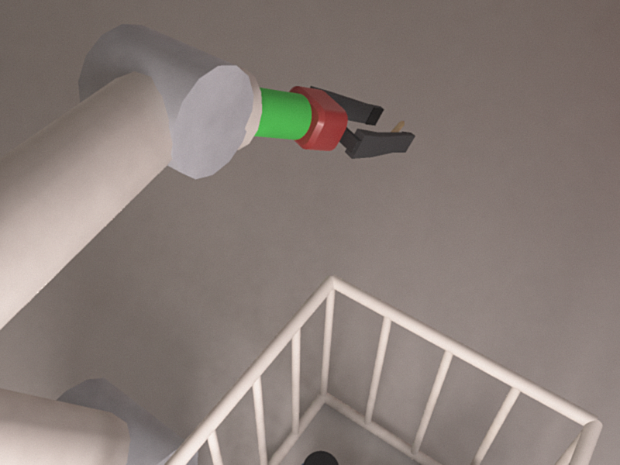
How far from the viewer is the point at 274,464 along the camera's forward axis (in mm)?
594

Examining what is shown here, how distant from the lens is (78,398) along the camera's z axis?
19.25 inches

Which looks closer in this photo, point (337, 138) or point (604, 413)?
point (337, 138)

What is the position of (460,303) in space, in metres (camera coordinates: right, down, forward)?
(0.187, 0.088, 0.747)

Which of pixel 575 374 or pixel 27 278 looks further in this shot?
pixel 575 374

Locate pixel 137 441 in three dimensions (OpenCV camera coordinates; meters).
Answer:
(-0.134, 0.162, 0.467)

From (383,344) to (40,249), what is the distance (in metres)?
0.290

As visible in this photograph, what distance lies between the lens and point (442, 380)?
49.5 cm

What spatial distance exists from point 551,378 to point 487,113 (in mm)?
503

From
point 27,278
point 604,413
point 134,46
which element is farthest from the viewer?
point 604,413

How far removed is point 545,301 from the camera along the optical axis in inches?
29.63

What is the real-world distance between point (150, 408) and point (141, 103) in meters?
0.358

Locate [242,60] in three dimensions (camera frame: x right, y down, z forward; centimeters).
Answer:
(-12.5, -32.1, 112.1)

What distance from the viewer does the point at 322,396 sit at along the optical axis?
2.113ft

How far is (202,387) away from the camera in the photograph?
2.173ft

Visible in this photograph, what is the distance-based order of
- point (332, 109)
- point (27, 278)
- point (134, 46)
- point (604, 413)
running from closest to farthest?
point (27, 278), point (134, 46), point (332, 109), point (604, 413)

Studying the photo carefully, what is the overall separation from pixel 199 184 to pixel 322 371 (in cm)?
39.2

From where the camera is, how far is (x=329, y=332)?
555 mm

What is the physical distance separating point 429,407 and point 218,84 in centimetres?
32.7

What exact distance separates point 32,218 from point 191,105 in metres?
0.155

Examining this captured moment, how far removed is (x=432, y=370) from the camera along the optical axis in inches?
26.85

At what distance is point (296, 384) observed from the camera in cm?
54.0

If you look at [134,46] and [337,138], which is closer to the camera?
[134,46]
